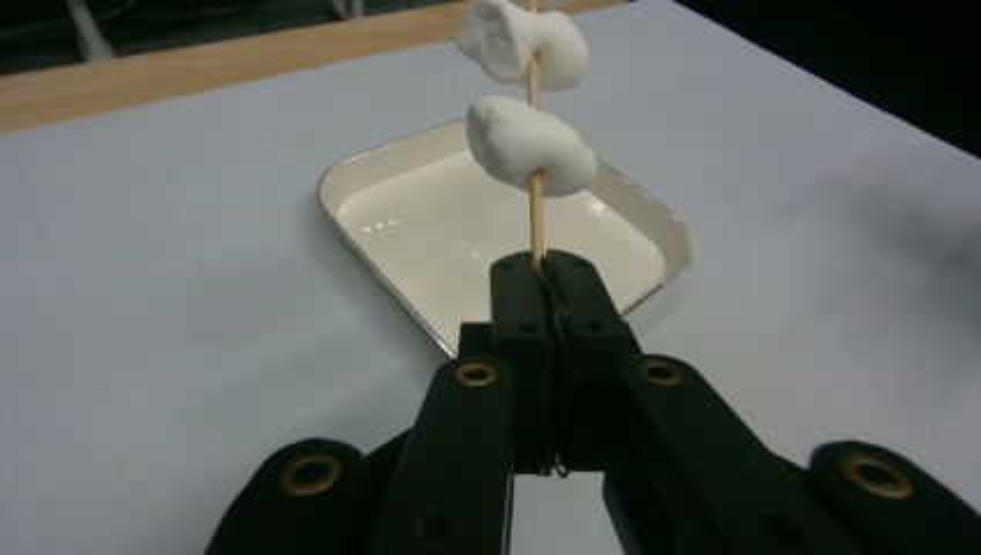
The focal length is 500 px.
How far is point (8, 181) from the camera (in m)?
0.24
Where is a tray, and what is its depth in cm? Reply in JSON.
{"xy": [431, 220], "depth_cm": 26.4}
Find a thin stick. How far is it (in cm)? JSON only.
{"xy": [540, 186], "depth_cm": 9.5}
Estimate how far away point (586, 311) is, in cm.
8.4
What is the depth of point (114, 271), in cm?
21.7
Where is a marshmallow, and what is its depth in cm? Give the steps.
Position in the image: (521, 142)
Edge pixels: (514, 186), (545, 112)
Apparent size = √((545 − 514)² + (186 − 112)²) = 80 px
True size ≈ 1.5 cm
Distance = focal length × true size ÷ apparent size = 500 × 1.5 ÷ 80 = 9.4 cm
